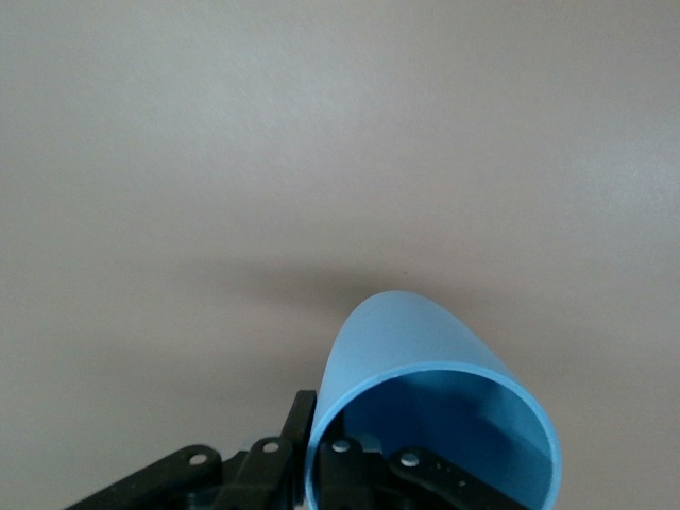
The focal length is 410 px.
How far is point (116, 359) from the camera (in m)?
0.344
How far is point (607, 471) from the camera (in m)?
0.390
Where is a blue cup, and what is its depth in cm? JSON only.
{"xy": [482, 425], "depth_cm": 16.9}
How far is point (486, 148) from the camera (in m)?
0.322
